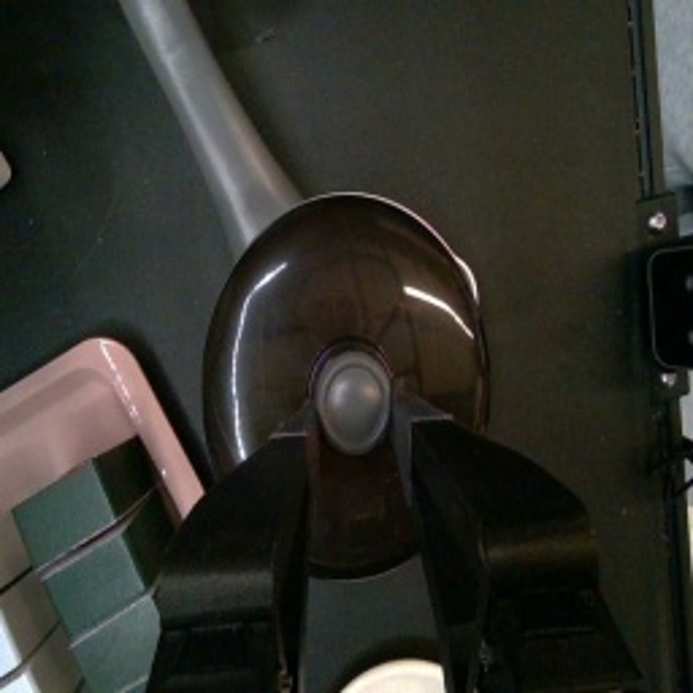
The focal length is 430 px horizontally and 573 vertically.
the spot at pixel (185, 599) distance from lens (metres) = 0.069
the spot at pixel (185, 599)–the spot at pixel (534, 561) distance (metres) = 0.058
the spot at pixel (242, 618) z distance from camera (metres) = 0.070
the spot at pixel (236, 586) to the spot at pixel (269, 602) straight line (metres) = 0.006
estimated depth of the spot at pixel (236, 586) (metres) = 0.070
